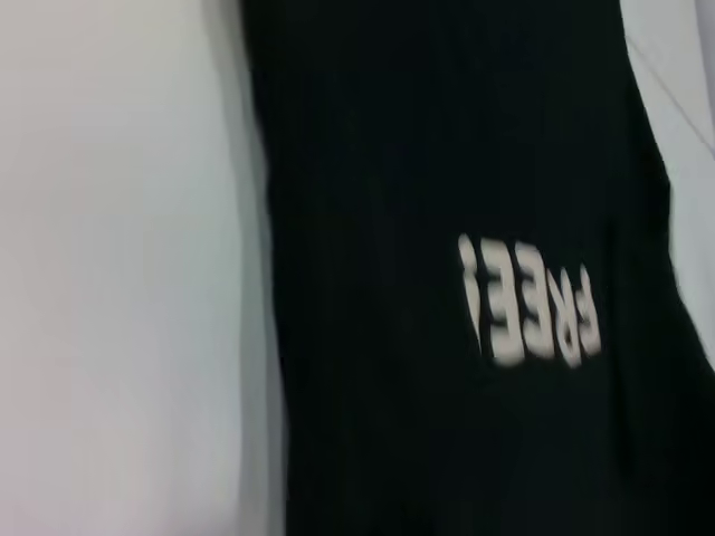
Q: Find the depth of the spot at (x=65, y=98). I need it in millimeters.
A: It's 170 millimetres away.
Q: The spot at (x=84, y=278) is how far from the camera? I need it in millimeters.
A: 167 millimetres from the camera.
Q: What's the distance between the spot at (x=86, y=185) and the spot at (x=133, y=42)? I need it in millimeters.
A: Roughly 46 millimetres in a straight line.
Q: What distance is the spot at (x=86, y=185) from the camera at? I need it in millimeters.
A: The depth is 171 millimetres.
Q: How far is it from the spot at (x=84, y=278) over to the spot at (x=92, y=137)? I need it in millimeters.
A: Somewhere around 37 millimetres.
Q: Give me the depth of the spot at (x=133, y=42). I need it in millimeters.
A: Somewhere near 189 millimetres.
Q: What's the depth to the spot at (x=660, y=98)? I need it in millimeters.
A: Its depth is about 717 millimetres.
